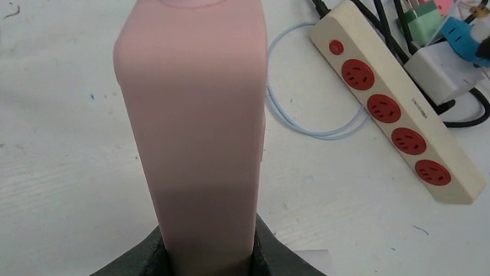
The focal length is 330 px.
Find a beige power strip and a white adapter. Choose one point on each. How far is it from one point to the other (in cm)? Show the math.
Beige power strip: at (343, 35), depth ~ 31.2 cm
White adapter: at (437, 69), depth ~ 32.4 cm
Gap across the image ~ 10.2 cm
Depth gap = 32.4 - 31.2 = 1.2 cm
Distance = sqrt(gap across the image**2 + depth gap**2) = sqrt(10.2**2 + 1.2**2) = 10.3 cm
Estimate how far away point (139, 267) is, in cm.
8.6
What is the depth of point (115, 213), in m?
0.272
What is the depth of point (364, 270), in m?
0.338
